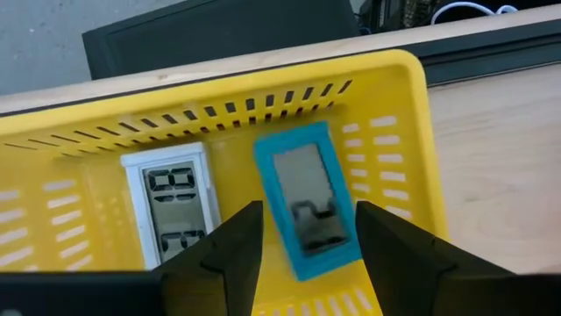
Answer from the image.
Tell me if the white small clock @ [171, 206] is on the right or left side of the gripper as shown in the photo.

Left.

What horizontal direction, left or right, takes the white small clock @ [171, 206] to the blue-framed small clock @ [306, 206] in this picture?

Right.

